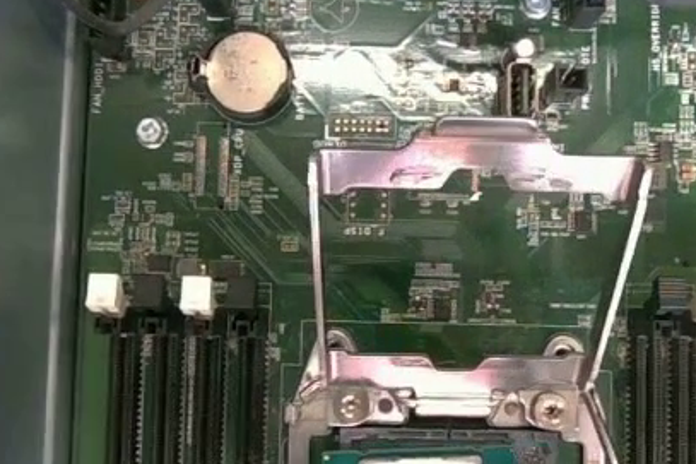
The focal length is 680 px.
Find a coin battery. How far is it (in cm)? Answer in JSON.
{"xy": [248, 72], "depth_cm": 16.3}
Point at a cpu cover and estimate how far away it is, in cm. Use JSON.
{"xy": [477, 153], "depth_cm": 11.8}
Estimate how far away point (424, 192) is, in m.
0.167
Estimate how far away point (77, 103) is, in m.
0.165
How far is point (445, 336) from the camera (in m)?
0.165
